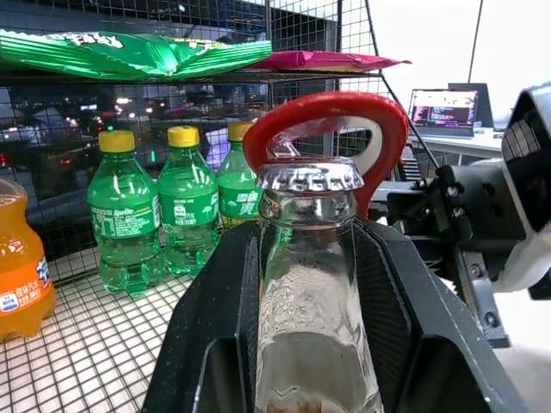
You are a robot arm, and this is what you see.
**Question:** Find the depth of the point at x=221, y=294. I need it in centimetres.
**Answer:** Roughly 6.5 centimetres

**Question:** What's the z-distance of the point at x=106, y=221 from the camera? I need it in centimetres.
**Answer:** Roughly 30.7 centimetres

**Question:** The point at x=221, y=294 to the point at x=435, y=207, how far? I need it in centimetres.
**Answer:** Roughly 13.4 centimetres

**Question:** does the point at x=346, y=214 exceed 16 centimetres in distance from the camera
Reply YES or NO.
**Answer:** NO

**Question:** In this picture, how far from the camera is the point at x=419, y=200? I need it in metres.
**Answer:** Roughly 0.172 metres

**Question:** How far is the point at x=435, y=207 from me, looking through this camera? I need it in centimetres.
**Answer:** Roughly 16.5 centimetres

